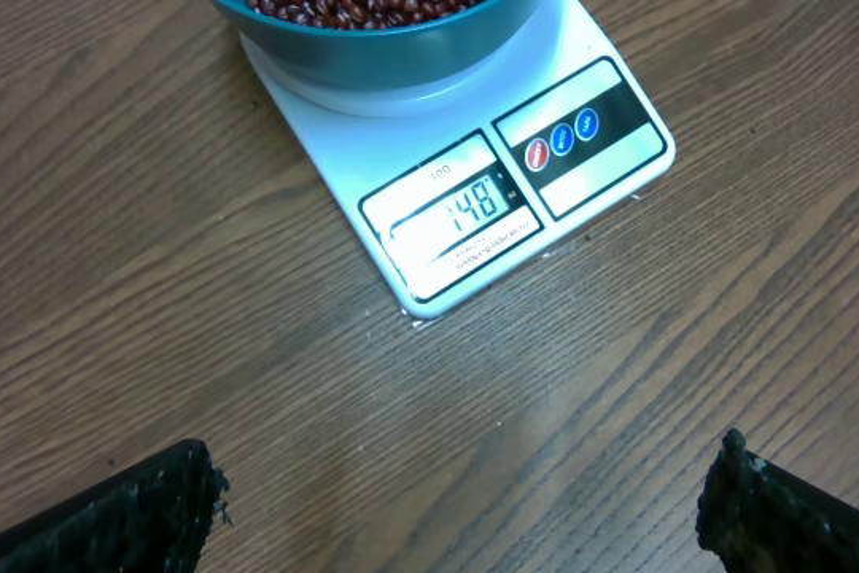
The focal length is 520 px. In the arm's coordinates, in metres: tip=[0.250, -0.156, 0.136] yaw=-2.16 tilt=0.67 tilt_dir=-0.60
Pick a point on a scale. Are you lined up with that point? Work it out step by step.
Scale: pixel (473, 161)
Going straight down, the gripper lands at: (464, 428)
Gap right in the picture: about 0.002 m
Gap up in the picture: about 0.120 m
Picture right, in the arm's axes = (cos(yaw), sin(yaw)) = (cos(-2.16), sin(-2.16)) = (-0.556, -0.831)
Picture up, in the arm's axes = (-sin(yaw), cos(yaw)) = (0.831, -0.556)
Move = gap right * picture right + gap up * picture up = 0.002 * (-0.556, -0.831) + 0.120 * (0.831, -0.556) = (0.099, -0.068) m
Goal = tip + move = (0.250, -0.156) + (0.099, -0.068) = (0.349, -0.224) m
Length of the move = sqrt(0.099^2 + (-0.068)^2) = 0.120 m
Lined up (within 0.02 m)? 0.120 >= 0.02, so no
